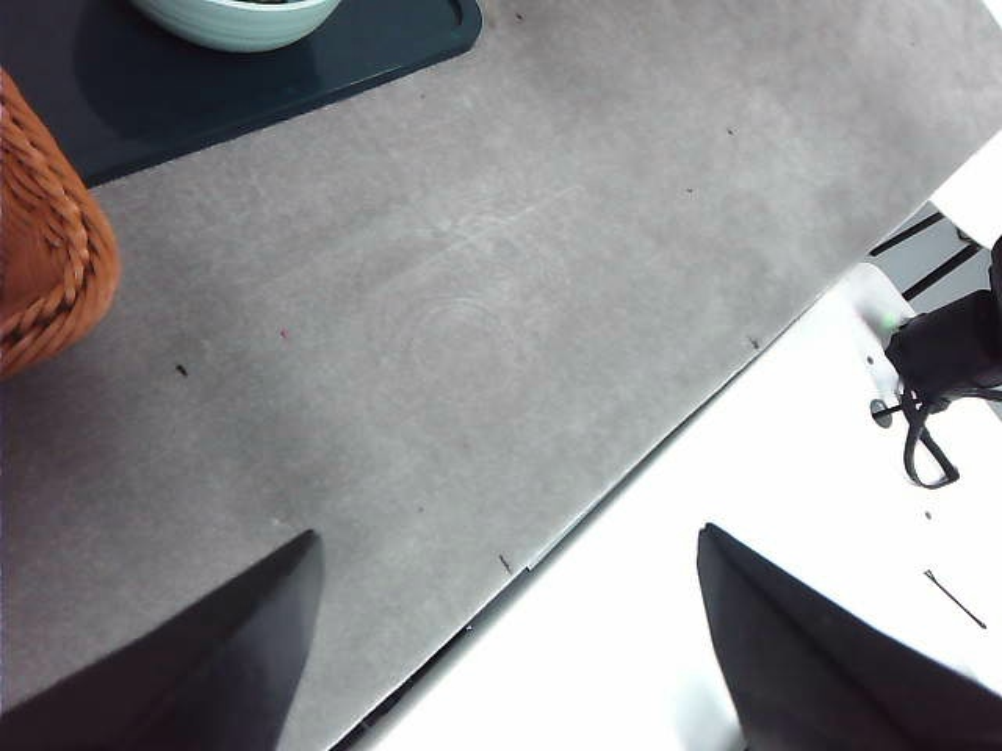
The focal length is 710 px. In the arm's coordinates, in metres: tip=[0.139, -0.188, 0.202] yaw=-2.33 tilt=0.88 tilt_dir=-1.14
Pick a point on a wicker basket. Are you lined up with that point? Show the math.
Wicker basket: pixel (57, 241)
Spot straight below the gripper: (322, 641)
Offset right in the image ≈ -0.107 m
Offset up in the image ≈ 0.110 m
Image right, in the arm's axes = (cos(yaw), sin(yaw)) = (cos(-2.33), sin(-2.33)) = (-0.688, -0.725)
Image up, in the arm's axes = (-sin(yaw), cos(yaw)) = (0.725, -0.688)
Move = offset right * image right + offset up * image up = -0.107 * (-0.688, -0.725) + 0.110 * (0.725, -0.688) = (0.153, 0.002) m
Target = tip + move = (0.139, -0.188) + (0.153, 0.002) = (0.292, -0.186) m
Distance to move = sqrt(0.153^2 + 0.002^2) = 0.153 m
Lined up (within 0.02 m)? 0.153 >= 0.02, so no
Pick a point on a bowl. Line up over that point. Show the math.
Bowl: pixel (221, 24)
Spot straight below the gripper: (322, 641)
Offset right in the image ≈ -0.078 m
Offset up in the image ≈ 0.242 m
Image right, in the arm's axes = (cos(yaw), sin(yaw)) = (cos(-2.33), sin(-2.33)) = (-0.688, -0.725)
Image up, in the arm's axes = (-sin(yaw), cos(yaw)) = (0.725, -0.688)
Move = offset right * image right + offset up * image up = -0.078 * (-0.688, -0.725) + 0.242 * (0.725, -0.688) = (0.229, -0.110) m
Target = tip + move = (0.139, -0.188) + (0.229, -0.110) = (0.368, -0.298) m
Distance to move = sqrt(0.229^2 + (-0.110)^2) = 0.254 m
Lined up to begin with (within 0.02 m)? 0.254 >= 0.02, so no
